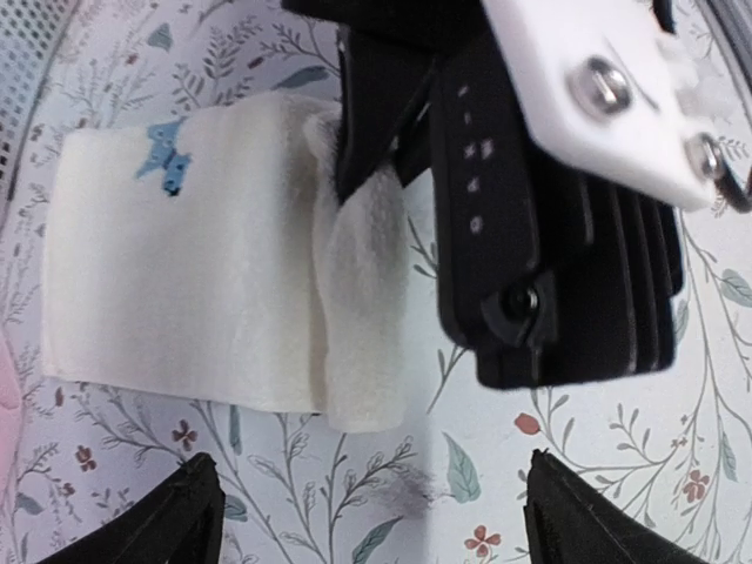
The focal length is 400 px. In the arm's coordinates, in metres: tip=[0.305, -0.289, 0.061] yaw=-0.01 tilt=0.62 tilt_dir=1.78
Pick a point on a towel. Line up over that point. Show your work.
Towel: pixel (183, 275)
Going straight down, the gripper lands at: (397, 430)
Error right in the image ≈ -0.093 m
Error up in the image ≈ 0.062 m
Image right, in the arm's axes = (cos(yaw), sin(yaw)) = (cos(-0.01), sin(-0.01)) = (1.000, -0.010)
Image up, in the arm's axes = (-sin(yaw), cos(yaw)) = (0.010, 1.000)
Move = error right * image right + error up * image up = -0.093 * (1.000, -0.010) + 0.062 * (0.010, 1.000) = (-0.092, 0.063) m
New position = tip + move = (0.305, -0.289) + (-0.092, 0.063) = (0.213, -0.226) m
Distance to move = sqrt((-0.092)^2 + 0.063^2) = 0.112 m
Lined up to begin with (within 0.02 m)? 0.112 >= 0.02, so no
